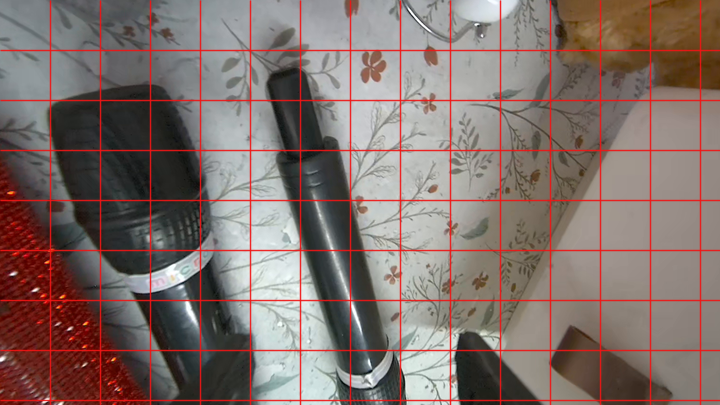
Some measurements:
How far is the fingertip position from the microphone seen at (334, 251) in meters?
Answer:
Looks like 0.070m.
